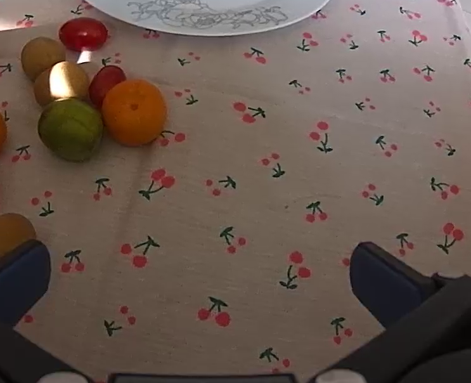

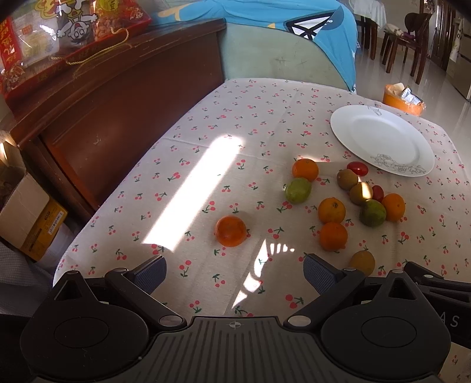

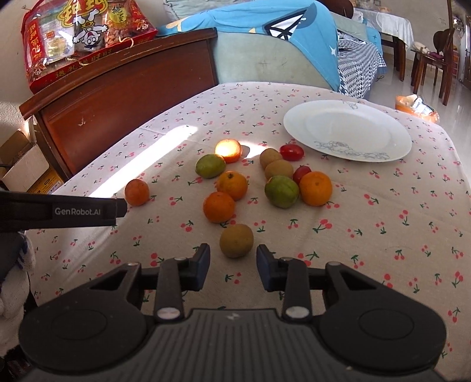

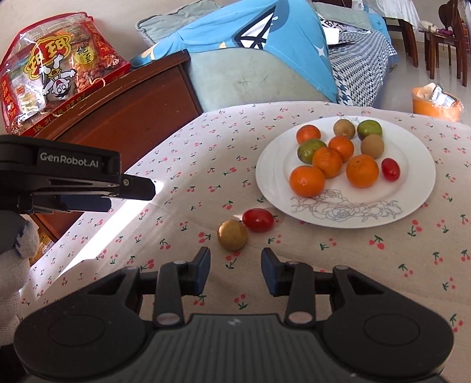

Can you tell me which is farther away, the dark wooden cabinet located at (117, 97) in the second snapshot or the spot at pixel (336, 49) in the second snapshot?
spot at pixel (336, 49) in the second snapshot
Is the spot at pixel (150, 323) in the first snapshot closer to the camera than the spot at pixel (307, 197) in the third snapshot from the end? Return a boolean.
True
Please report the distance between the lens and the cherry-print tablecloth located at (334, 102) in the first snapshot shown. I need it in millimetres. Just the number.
273
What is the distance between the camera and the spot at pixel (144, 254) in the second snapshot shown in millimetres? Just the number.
227
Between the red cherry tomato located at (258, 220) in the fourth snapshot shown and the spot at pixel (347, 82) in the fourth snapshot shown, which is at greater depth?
spot at pixel (347, 82) in the fourth snapshot shown
